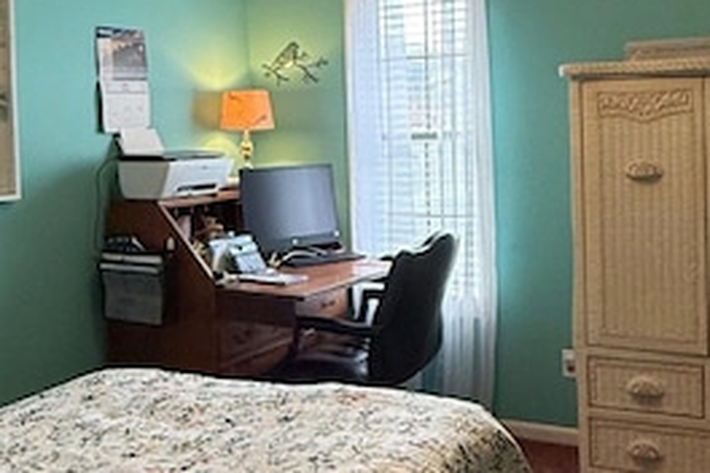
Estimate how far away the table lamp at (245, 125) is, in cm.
430.5
